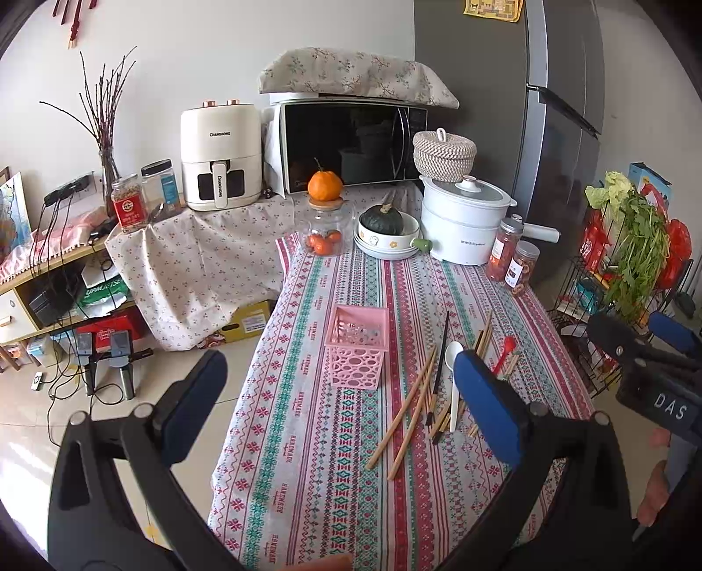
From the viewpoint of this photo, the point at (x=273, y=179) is 707mm away.
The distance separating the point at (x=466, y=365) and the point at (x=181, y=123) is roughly 776mm.
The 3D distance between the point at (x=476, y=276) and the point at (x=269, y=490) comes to 597mm.
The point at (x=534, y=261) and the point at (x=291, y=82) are 653mm apart.
